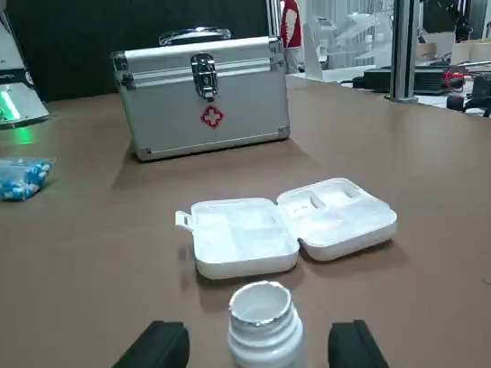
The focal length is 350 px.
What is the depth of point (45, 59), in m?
1.518
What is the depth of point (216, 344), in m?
0.198
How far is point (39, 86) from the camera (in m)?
1.558
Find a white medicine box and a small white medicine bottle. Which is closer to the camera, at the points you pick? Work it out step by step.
White medicine box: at (287, 226), depth ≈ 28.5 cm
Small white medicine bottle: at (267, 362), depth ≈ 13.8 cm
Compare the depths: 13.8 < 28.5
Closer to the camera: small white medicine bottle
